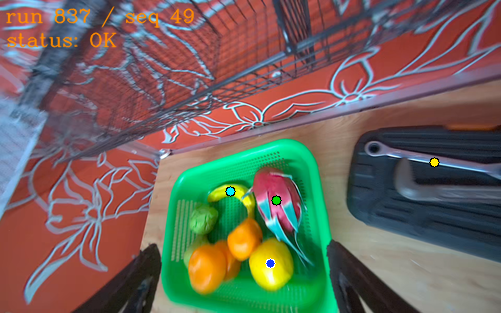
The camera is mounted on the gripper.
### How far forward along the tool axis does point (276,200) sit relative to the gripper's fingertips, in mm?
Around 177mm forward.

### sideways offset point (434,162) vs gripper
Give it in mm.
Estimate: 242mm right.

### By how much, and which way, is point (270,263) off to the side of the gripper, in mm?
My estimate is 45mm right.

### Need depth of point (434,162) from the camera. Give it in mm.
Roughly 222mm.

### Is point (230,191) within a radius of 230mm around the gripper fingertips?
nope

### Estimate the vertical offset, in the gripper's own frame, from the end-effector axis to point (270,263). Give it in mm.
196mm down in the wrist view.

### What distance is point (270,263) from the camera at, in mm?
Its depth is about 287mm.

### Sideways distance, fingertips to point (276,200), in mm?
59mm right, more or less.

